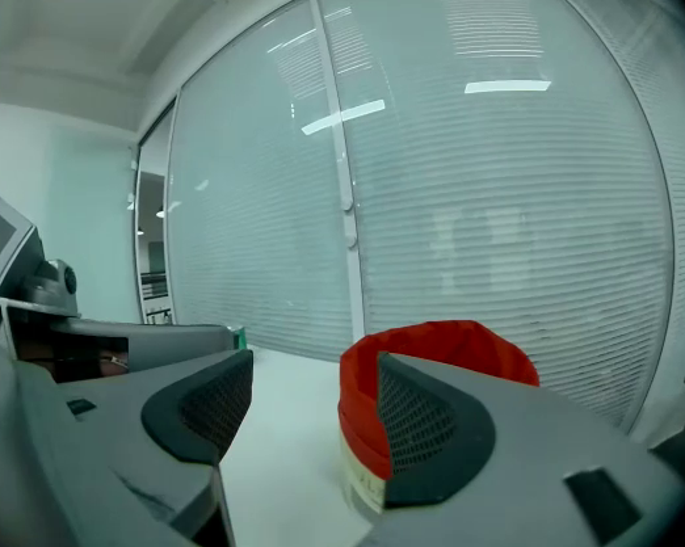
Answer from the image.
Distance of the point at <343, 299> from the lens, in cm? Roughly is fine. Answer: 54 cm
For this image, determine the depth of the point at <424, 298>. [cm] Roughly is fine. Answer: 46 cm
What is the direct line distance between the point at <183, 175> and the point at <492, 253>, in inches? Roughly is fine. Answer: 51 in
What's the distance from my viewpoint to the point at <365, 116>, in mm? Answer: 444 mm
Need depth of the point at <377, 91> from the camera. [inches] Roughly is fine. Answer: 17 in
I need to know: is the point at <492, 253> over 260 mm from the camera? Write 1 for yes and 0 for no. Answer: 1
